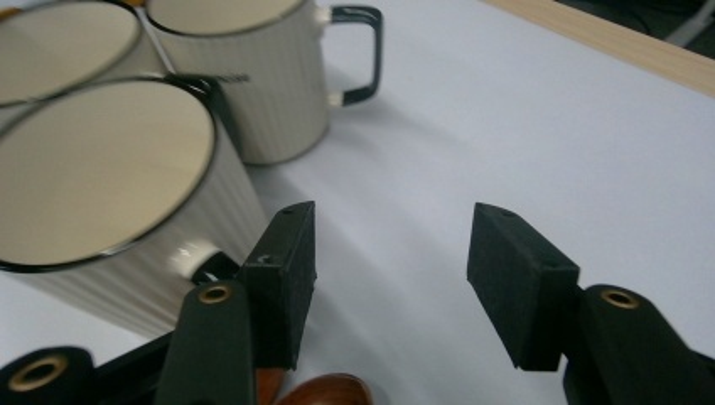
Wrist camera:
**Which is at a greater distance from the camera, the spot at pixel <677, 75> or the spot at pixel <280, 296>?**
The spot at pixel <677, 75> sits farther back.

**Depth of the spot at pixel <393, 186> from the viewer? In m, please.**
The camera is 0.234 metres from the spot at pixel <393, 186>.

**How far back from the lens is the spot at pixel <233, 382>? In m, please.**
Roughly 0.049 metres from the viewpoint.

